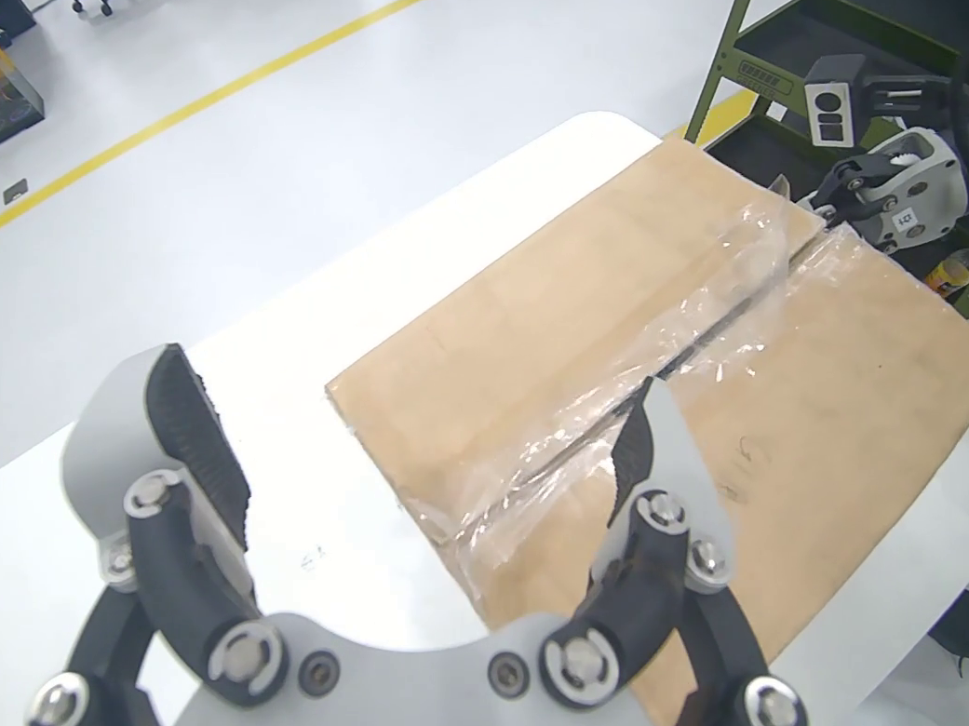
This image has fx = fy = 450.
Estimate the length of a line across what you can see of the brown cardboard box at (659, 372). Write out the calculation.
Real span ≈ 24.4 cm
Edges: (551, 222), (825, 603)
Apparent span = √((825 - 551)² + (603 - 222)²) = 469 px
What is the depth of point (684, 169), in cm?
29.3
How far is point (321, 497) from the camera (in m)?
0.407
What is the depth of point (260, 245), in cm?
143.4
